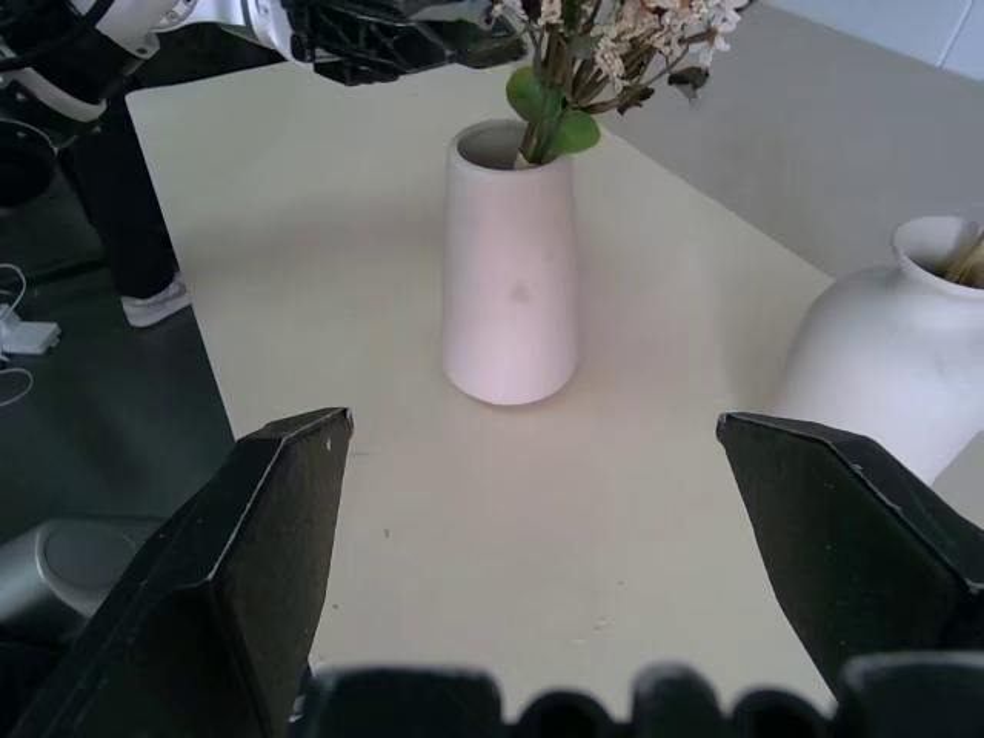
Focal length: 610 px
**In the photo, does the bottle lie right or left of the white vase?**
right

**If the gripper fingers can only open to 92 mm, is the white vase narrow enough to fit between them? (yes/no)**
yes

